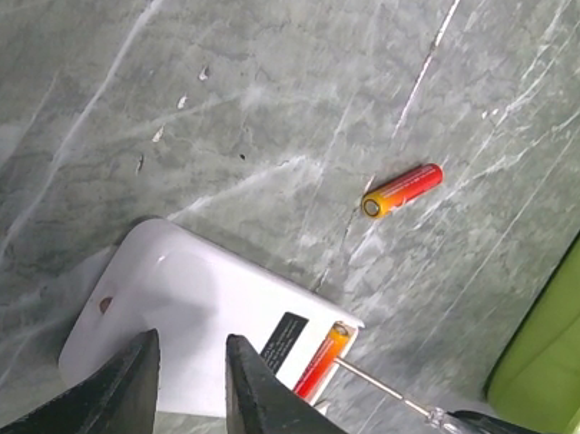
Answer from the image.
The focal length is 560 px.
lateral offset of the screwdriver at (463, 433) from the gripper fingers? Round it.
Looks like 12 centimetres to the right.
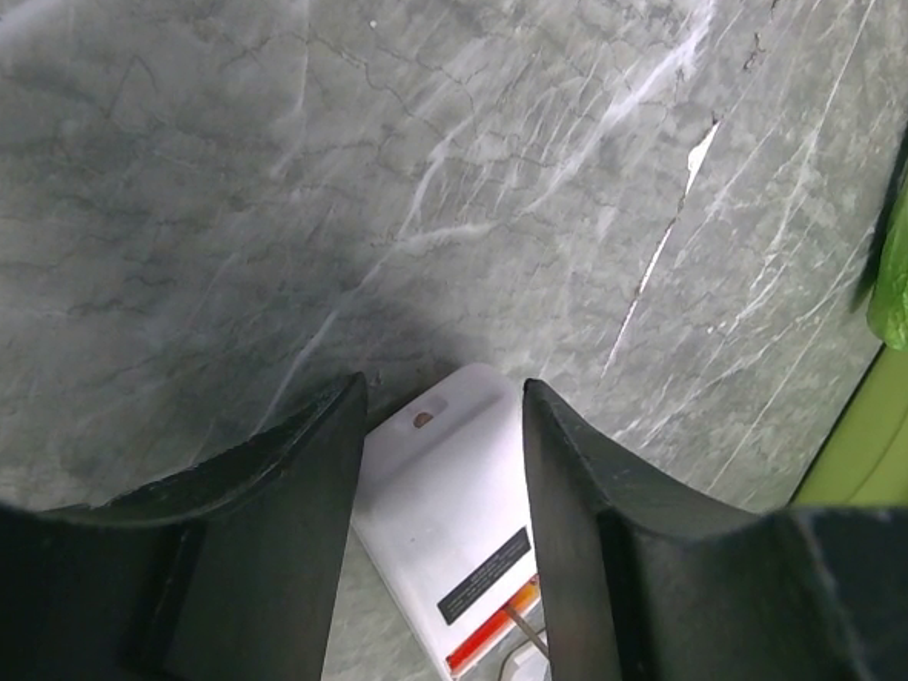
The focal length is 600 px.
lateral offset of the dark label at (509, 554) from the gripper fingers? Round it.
Looks like 2 centimetres to the right.
